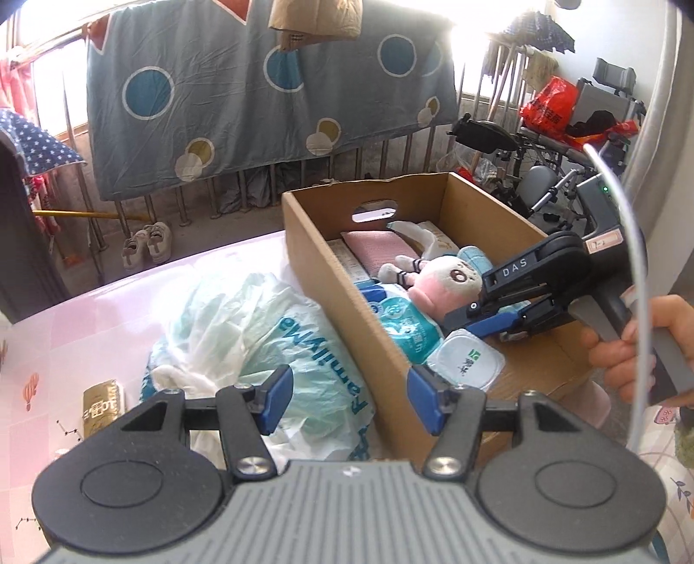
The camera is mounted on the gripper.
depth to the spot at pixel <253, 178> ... 140.4 cm
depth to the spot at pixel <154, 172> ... 110.3 cm
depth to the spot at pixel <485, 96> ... 156.2 cm
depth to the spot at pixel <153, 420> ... 7.8 cm
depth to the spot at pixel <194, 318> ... 26.7 cm
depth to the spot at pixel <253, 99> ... 111.3 cm
